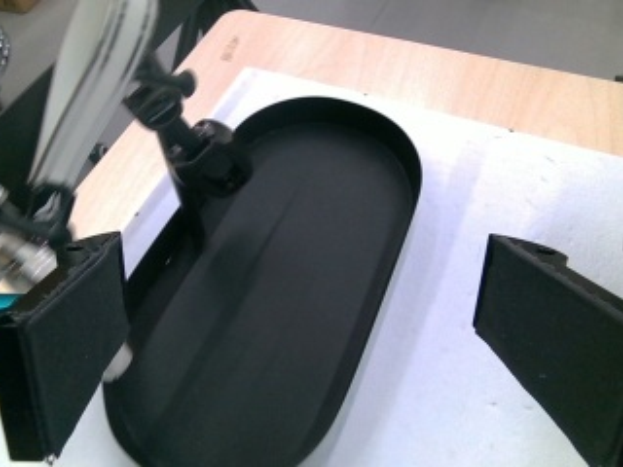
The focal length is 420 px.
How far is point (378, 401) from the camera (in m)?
0.255
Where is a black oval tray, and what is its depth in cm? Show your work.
Location: (254, 312)
Endpoints: (170, 254), (368, 329)
Size in the image = sqrt((368 - 170)**2 + (329 - 254)**2) = 212 px
True size ~ 15.1 cm
Distance = focal length * true size / size in the image = 420 * 15.1 / 212 = 29.9 cm
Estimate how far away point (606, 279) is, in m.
0.282
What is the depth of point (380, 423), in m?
0.249
